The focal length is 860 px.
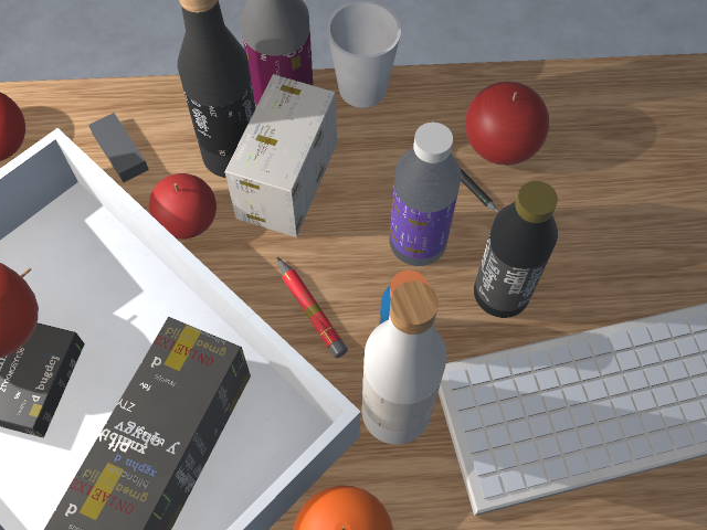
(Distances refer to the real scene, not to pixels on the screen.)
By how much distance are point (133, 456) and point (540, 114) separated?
0.47 metres

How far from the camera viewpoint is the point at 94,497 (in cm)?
63.6

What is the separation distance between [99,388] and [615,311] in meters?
0.47

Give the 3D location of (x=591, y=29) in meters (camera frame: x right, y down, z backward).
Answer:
(0.512, -0.507, -1.823)

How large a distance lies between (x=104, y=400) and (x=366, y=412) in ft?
0.75

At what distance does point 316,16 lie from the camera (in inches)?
72.14

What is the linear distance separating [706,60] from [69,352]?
71.8 centimetres

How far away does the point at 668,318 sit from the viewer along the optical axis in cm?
76.9

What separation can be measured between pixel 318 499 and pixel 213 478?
0.360 ft

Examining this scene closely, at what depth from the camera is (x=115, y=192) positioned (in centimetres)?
75.4

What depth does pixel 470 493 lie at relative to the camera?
701mm

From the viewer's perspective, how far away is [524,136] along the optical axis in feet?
2.62

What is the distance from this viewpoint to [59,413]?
73.9 centimetres

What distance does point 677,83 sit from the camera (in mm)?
906

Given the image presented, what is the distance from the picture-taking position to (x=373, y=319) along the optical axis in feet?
2.57

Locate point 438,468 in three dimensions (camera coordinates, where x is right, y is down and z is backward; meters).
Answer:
(0.071, 0.172, -0.722)

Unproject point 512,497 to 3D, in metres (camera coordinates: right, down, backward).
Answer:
(0.130, 0.191, -0.697)

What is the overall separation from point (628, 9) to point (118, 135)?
4.489ft
